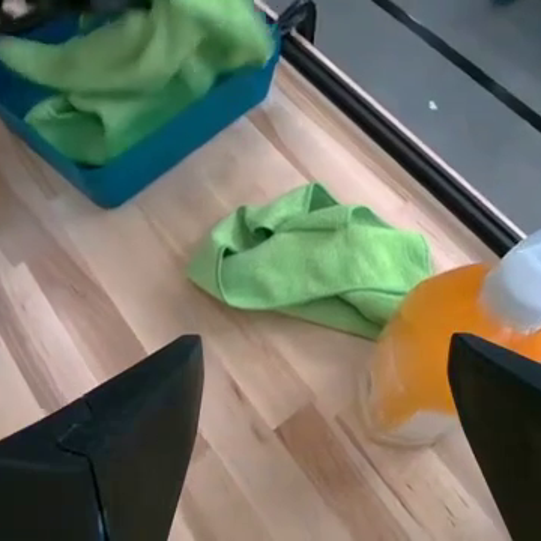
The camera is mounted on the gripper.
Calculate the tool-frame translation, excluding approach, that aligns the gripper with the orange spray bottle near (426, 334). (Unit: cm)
Right 6.1 centimetres, down 6.3 centimetres.
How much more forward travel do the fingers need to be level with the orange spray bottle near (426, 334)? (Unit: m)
0.130 metres.
